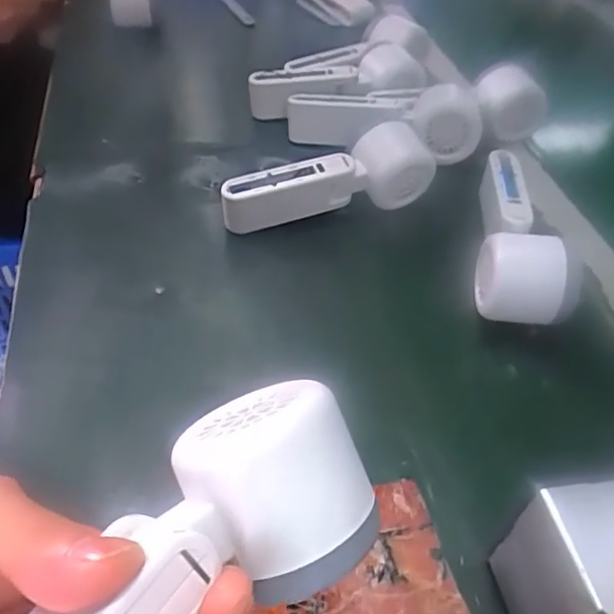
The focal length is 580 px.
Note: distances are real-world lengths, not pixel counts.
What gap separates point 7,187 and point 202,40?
0.345m

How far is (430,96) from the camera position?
48.1 cm

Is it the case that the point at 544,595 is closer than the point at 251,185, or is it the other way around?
the point at 544,595

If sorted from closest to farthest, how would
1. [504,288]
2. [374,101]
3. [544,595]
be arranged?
1. [544,595]
2. [504,288]
3. [374,101]

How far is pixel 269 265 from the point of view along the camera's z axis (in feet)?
1.399

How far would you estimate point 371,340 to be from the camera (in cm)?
39.2

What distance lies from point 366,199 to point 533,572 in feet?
0.934

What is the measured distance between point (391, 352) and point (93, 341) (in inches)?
7.53

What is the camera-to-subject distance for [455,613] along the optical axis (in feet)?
0.761

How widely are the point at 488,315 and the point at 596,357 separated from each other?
69 millimetres

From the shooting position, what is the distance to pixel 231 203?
41.2cm

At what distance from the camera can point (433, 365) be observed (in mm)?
377

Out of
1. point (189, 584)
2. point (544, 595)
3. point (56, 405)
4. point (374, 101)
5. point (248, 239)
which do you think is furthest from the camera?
point (374, 101)

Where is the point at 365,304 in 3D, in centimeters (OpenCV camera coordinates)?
(4.1, -0.2, 40.3)

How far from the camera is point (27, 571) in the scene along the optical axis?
148 millimetres

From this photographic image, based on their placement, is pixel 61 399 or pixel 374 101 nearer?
pixel 61 399

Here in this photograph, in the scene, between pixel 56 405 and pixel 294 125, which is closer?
pixel 56 405

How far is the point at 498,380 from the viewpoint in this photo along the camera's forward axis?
0.365 meters

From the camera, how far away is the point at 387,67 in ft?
1.674

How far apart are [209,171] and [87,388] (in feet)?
0.684

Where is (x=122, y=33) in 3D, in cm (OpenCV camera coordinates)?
(-21.2, -31.4, 66.4)

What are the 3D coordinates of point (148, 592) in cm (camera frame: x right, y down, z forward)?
(-4.1, 7.3, 14.8)

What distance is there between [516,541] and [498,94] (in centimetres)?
39.3
